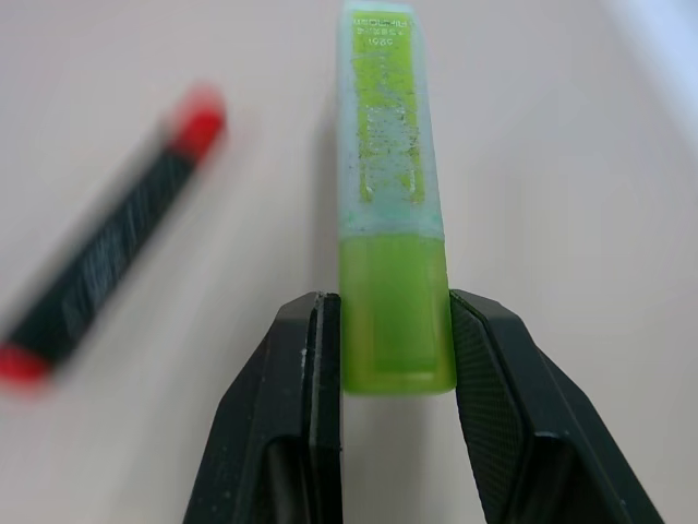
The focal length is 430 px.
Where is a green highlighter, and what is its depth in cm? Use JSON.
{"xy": [394, 283], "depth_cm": 9.1}
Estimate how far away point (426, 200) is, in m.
0.100
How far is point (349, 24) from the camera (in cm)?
11.7
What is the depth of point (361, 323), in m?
0.088
